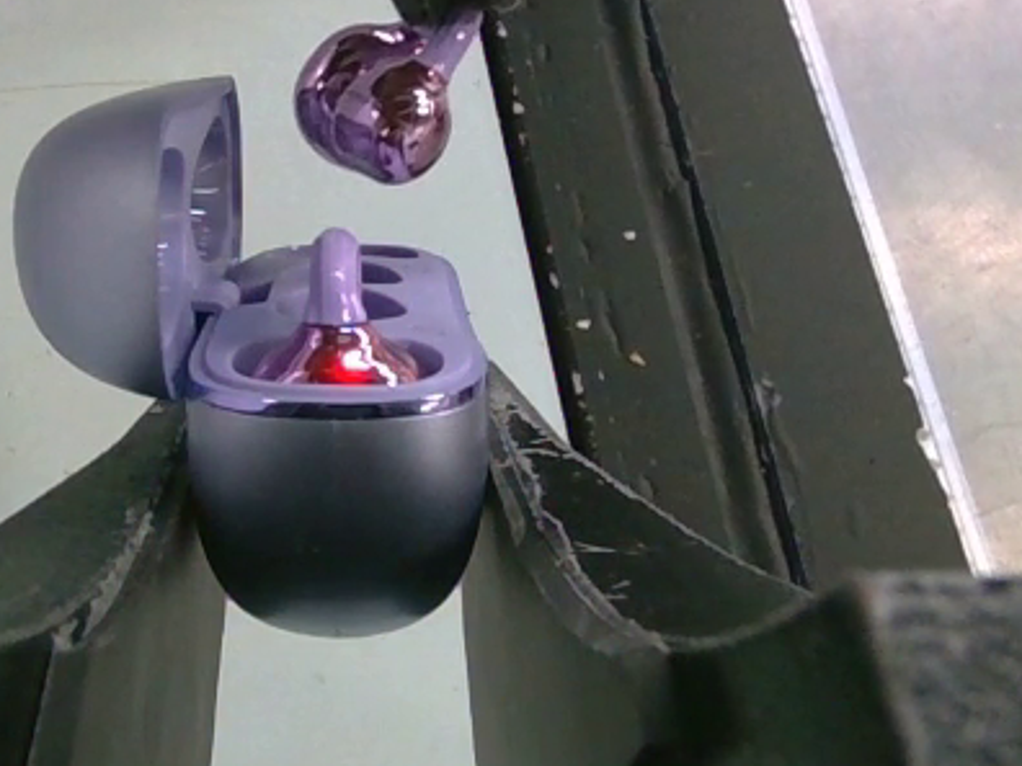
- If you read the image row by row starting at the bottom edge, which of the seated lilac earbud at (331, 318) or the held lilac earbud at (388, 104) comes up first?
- The seated lilac earbud
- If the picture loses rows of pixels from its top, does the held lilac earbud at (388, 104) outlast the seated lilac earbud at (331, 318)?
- No
